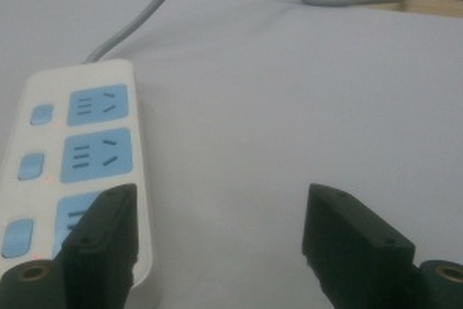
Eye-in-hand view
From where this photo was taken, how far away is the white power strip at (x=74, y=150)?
17.3 centimetres
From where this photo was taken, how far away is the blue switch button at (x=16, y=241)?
14.0 centimetres
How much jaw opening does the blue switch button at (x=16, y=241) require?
1.2 centimetres
